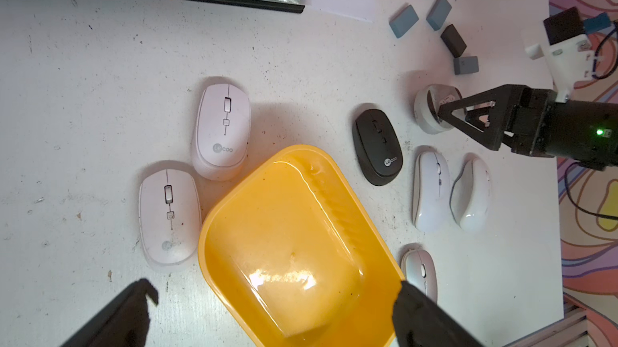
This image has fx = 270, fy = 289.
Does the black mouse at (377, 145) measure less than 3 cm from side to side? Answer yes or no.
no
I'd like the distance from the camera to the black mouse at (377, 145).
Around 0.354 m.
